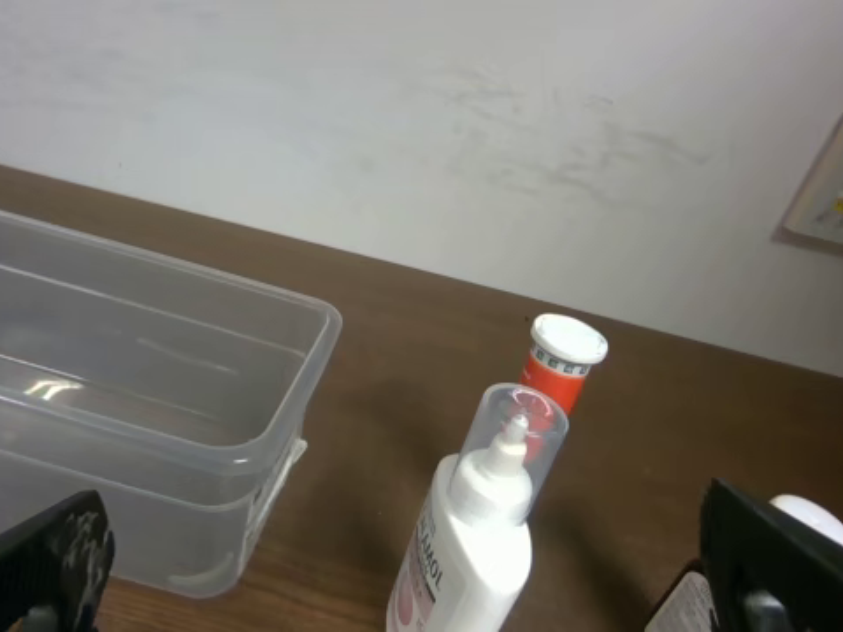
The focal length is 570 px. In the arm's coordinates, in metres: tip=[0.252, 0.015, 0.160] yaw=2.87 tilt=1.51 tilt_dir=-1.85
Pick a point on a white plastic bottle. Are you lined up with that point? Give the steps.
White plastic bottle: at (468, 559)
Where the gripper would land if lowered straight down: below the image
Error right in the image ≈ 0.046 m
Error up in the image ≈ 0.064 m
Image right, in the arm's axes = (cos(yaw), sin(yaw)) = (cos(2.87), sin(2.87)) = (-0.963, 0.268)
Image up, in the arm's axes = (-sin(yaw), cos(yaw)) = (-0.268, -0.963)
Move = error right × image right + error up × image up = 0.046 × (-0.963, 0.268) + 0.064 × (-0.268, -0.963) = (-0.061, -0.049) m
New position = tip + move = (0.252, 0.015) + (-0.061, -0.049) = (0.191, -0.034) m
Length of the move = √((-0.061)² + (-0.049)²) = 0.078 m
Lined up (within 0.02 m)? 0.078 ≥ 0.02, so no
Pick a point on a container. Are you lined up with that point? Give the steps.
Container: at (58, 362)
Where the gripper would land if lowered straight down: below the image
Error right in the image ≈ -0.176 m
Error up in the image ≈ 0.229 m
Image right, in the arm's axes = (cos(yaw), sin(yaw)) = (cos(2.87), sin(2.87)) = (-0.963, 0.268)
Image up, in the arm's axes = (-sin(yaw), cos(yaw)) = (-0.268, -0.963)
Move = error right × image right + error up × image up = -0.176 × (-0.963, 0.268) + 0.229 × (-0.268, -0.963) = (0.108, -0.268) m
New position = tip + move = (0.252, 0.015) + (0.108, -0.268) = (0.360, -0.253) m
Length of the move = √(0.108² + (-0.268)²) = 0.289 m
Lined up (within 0.02 m)? 0.289 ≥ 0.02, so no
